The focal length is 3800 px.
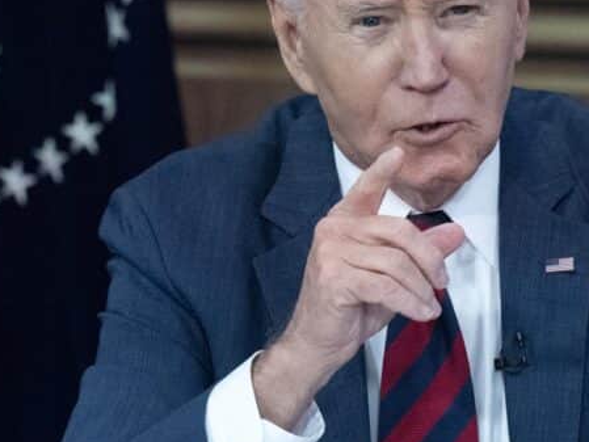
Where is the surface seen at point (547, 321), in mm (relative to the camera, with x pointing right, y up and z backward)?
(322, -129, -4830)

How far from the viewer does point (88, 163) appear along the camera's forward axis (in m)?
7.25

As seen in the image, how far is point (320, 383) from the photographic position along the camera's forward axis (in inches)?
167

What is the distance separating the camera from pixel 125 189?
5137 millimetres

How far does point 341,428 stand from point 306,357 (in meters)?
0.47

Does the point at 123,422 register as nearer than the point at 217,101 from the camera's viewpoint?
Yes

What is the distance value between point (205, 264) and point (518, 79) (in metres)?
3.60

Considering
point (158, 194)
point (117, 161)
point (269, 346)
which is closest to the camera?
point (269, 346)

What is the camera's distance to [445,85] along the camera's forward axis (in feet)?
15.0

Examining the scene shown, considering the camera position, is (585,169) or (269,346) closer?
(269,346)

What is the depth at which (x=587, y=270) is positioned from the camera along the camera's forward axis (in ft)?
16.1

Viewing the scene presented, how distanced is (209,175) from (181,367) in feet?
1.47

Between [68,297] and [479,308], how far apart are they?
2453 mm

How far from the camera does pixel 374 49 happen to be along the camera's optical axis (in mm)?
4596

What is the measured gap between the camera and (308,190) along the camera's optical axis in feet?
16.5

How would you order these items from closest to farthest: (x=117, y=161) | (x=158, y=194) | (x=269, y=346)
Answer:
1. (x=269, y=346)
2. (x=158, y=194)
3. (x=117, y=161)

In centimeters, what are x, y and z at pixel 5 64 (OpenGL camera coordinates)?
(-54, 29, -721)

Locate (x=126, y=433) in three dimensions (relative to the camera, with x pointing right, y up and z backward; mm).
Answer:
(-199, -252, -4523)

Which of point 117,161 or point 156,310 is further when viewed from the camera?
point 117,161

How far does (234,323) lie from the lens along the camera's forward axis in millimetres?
4840

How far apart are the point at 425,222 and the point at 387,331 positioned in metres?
0.20

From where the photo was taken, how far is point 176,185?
5.11m

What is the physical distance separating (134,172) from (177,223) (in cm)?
219
